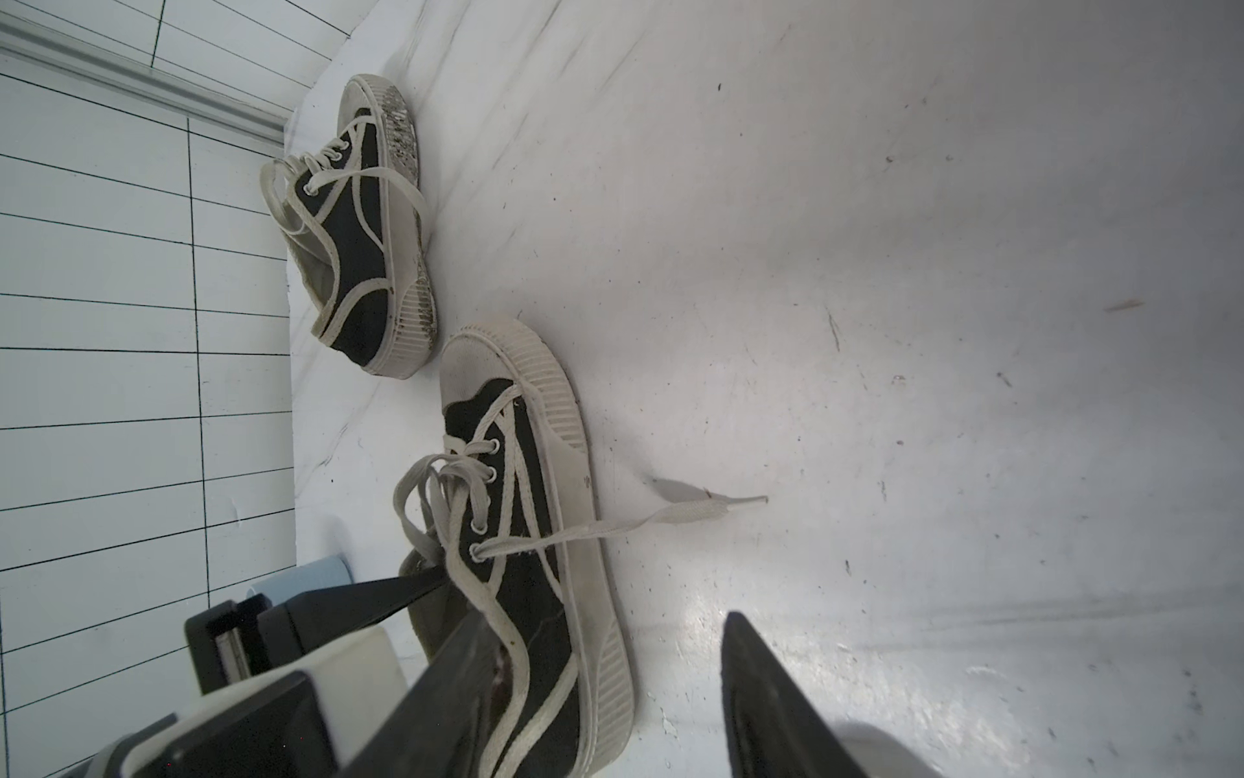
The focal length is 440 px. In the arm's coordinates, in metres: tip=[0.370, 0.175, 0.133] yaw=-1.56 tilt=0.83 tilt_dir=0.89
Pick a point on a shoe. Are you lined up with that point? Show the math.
Shoe: pixel (516, 533)
Spot straight below the gripper: (783, 524)
Gap right in the picture ≈ -0.116 m
Gap up in the picture ≈ -0.015 m
Picture right, in the arm's axes = (cos(yaw), sin(yaw)) = (cos(-1.56), sin(-1.56)) = (0.011, -1.000)
Picture up, in the arm's axes = (-sin(yaw), cos(yaw)) = (1.000, 0.011)
Move = gap right × picture right + gap up × picture up = -0.116 × (0.011, -1.000) + (-0.015) × (1.000, 0.011) = (-0.016, 0.116) m
Goal = tip + move = (0.370, 0.175) + (-0.016, 0.116) = (0.354, 0.291) m
Distance to move = √((-0.016)² + 0.116²) = 0.117 m
Lined up (within 0.02 m)? 0.117 ≥ 0.02, so no
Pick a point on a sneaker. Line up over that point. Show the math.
Sneaker: pixel (347, 206)
Spot straight below the gripper: (783, 524)
Gap right in the picture ≈ -0.293 m
Gap up in the picture ≈ 0.181 m
Picture right, in the arm's axes = (cos(yaw), sin(yaw)) = (cos(-1.56), sin(-1.56)) = (0.011, -1.000)
Picture up, in the arm's axes = (-sin(yaw), cos(yaw)) = (1.000, 0.011)
Move = gap right × picture right + gap up × picture up = -0.293 × (0.011, -1.000) + 0.181 × (1.000, 0.011) = (0.178, 0.295) m
Goal = tip + move = (0.370, 0.175) + (0.178, 0.295) = (0.548, 0.470) m
Distance to move = √(0.178² + 0.295²) = 0.345 m
Lined up before moving (within 0.02 m)? 0.345 ≥ 0.02, so no
